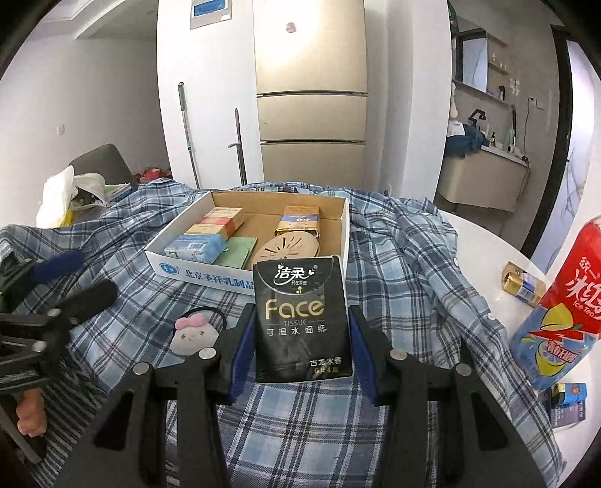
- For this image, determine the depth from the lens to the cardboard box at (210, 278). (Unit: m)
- It's roughly 0.238 meters from the lens.
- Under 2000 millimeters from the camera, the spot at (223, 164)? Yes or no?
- yes
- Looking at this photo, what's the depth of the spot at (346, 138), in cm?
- Maybe 101.5 centimeters.
